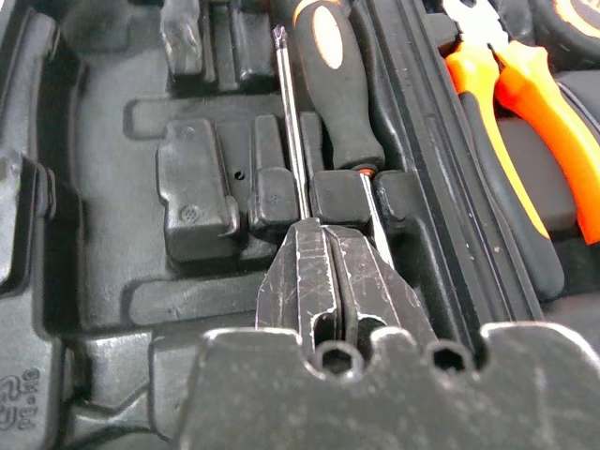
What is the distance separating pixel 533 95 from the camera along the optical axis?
0.476 ft

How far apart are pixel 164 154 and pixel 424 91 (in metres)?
0.096

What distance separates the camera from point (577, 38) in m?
0.158

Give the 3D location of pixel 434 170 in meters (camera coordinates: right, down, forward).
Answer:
(0.047, -0.018, 0.123)

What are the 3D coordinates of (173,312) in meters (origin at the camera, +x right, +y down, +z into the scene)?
(-0.039, 0.028, 0.119)

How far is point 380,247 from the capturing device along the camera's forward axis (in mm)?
120

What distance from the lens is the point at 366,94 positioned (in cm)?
14.0

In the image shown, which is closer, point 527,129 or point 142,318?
point 142,318

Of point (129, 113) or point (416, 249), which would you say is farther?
point (129, 113)

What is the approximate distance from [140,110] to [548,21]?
0.180 meters

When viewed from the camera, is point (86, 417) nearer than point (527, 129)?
Yes

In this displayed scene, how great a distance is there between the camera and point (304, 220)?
0.097m

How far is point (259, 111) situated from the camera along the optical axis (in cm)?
15.1

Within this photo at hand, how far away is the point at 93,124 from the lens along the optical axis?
0.468 ft

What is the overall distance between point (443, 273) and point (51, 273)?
0.118 metres

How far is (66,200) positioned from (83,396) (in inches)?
2.46

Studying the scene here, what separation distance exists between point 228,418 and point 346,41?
5.53 inches

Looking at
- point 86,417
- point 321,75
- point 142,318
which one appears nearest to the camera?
point 86,417

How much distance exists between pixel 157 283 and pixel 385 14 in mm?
137

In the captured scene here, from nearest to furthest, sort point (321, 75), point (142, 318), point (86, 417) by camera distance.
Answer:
1. point (86, 417)
2. point (142, 318)
3. point (321, 75)

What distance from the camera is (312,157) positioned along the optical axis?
0.131 metres

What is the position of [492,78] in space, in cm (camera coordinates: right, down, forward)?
(7.7, -5.7, 14.3)

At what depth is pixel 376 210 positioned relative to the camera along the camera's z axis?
12.3 cm
